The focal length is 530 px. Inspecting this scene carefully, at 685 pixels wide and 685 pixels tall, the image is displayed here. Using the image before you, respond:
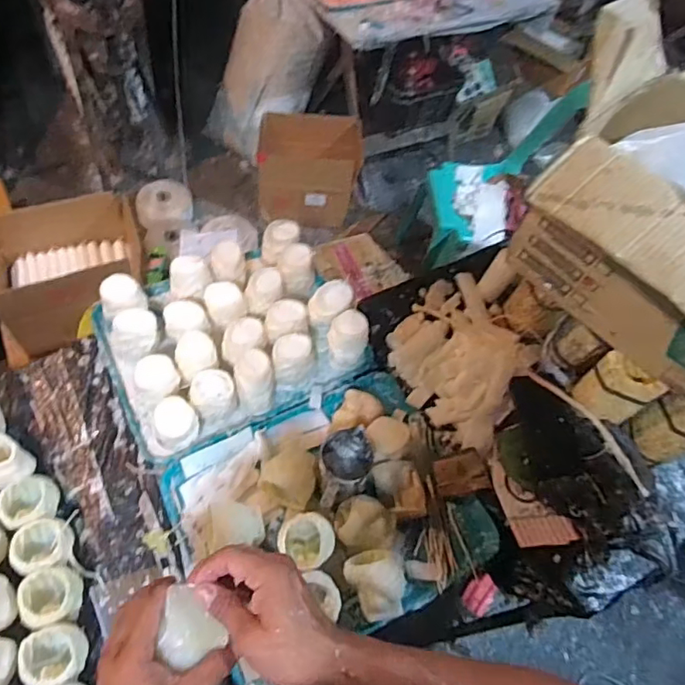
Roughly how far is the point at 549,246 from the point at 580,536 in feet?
1.401

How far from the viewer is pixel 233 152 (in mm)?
2132

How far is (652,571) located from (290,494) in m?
0.541

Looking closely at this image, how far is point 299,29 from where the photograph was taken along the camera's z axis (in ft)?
6.107

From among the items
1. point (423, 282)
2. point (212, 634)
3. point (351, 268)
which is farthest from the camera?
point (351, 268)

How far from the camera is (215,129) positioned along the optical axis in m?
2.085

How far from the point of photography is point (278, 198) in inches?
74.13

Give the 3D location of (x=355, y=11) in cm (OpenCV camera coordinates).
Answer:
(3.2, -101.6, 162.5)

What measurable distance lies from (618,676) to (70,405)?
148.7cm

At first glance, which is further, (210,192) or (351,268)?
(210,192)

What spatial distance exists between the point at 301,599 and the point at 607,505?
589mm

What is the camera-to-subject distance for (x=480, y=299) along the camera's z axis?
1049 mm

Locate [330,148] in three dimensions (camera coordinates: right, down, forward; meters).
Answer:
(-0.053, -0.680, 1.852)

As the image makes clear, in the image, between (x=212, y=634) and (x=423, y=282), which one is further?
(x=423, y=282)

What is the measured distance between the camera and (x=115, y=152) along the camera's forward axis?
1948 millimetres

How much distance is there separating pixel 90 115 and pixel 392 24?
1.022 metres

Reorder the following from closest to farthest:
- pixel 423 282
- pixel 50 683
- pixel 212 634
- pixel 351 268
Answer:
pixel 212 634 → pixel 50 683 → pixel 423 282 → pixel 351 268

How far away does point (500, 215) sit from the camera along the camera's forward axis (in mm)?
1665

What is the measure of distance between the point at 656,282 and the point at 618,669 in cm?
126.5

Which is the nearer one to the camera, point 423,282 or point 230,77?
point 423,282

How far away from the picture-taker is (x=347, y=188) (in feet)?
6.270

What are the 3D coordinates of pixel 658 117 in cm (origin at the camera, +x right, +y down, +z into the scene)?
(43.9, -32.0, 80.3)

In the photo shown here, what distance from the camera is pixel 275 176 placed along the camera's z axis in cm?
185.7
